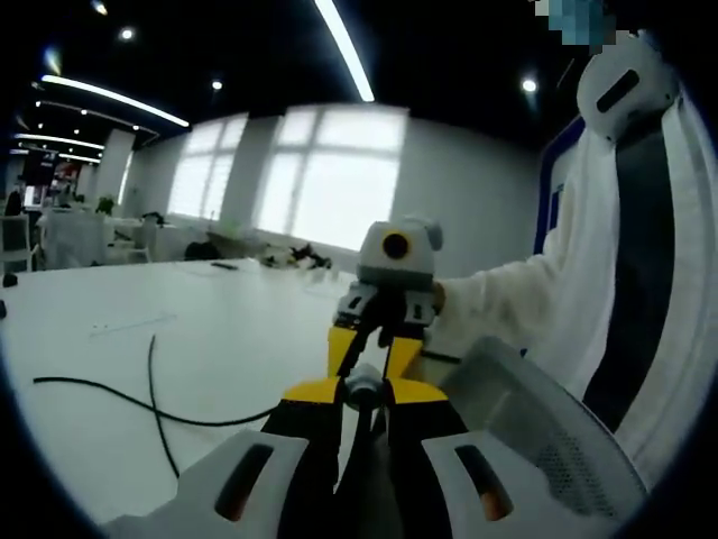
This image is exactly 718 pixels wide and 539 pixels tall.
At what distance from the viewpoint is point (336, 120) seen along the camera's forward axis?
2378mm

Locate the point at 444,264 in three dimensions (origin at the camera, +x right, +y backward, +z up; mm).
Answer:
(820, -2260, 67)

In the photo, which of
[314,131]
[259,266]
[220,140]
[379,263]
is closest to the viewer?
[379,263]

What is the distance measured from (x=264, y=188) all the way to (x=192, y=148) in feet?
6.420

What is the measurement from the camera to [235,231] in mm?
2609

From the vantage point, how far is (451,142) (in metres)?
2.126

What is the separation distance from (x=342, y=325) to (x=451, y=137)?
8.594ft

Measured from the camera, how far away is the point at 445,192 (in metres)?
2.194

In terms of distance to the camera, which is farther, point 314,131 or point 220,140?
point 220,140

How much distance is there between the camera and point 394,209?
232.5cm

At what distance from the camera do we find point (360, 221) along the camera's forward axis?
95.53 inches

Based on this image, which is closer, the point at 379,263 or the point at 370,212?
the point at 379,263

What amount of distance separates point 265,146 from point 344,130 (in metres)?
1.075

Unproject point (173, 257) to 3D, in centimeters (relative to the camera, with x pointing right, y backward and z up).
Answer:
(-139.3, -134.1, 10.0)

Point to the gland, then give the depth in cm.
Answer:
[361, 385], 10.9 cm

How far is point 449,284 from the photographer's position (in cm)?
32.4

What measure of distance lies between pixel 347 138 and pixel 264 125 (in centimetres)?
126.1

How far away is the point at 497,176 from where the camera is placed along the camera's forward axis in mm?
2050
